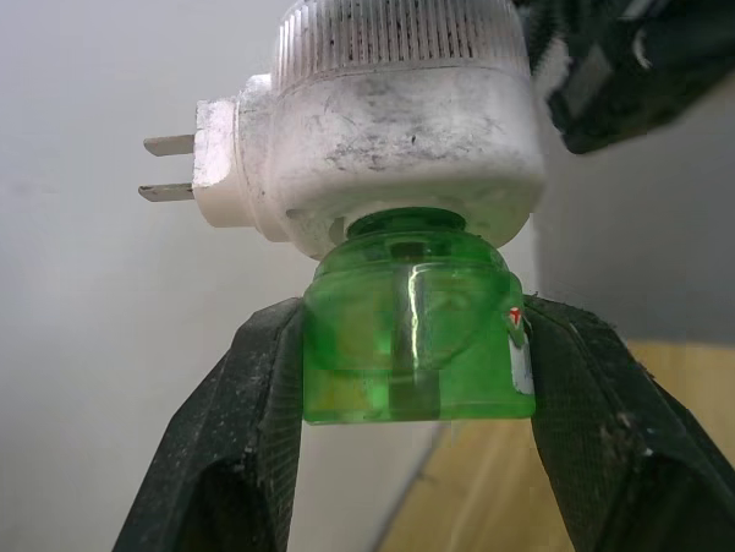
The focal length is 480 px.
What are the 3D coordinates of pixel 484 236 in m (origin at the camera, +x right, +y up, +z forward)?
(0.025, 0.008, 0.103)

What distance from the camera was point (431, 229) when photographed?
8.6 centimetres

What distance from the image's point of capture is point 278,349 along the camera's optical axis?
0.251 feet

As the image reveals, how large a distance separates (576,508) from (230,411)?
5.2cm

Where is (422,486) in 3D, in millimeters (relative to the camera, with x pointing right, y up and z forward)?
(46, -177, 406)

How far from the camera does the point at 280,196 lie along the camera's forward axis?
94mm

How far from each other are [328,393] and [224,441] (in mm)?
26

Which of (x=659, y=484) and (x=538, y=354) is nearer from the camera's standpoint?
(x=659, y=484)

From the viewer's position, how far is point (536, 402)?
0.085 metres

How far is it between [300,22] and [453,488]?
1.280 ft

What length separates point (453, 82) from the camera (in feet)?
0.258

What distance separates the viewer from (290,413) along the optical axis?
0.077 m

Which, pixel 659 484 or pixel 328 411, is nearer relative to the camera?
pixel 659 484

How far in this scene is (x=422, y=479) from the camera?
0.413 metres

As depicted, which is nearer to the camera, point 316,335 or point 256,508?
point 256,508

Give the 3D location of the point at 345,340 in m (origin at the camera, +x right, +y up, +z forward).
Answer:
(-0.004, -0.011, 0.084)

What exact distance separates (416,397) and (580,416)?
0.082 feet

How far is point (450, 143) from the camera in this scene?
78 mm

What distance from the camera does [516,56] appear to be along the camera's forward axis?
8.3 centimetres

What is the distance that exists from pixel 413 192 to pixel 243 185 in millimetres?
37

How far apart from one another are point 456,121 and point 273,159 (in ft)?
0.120
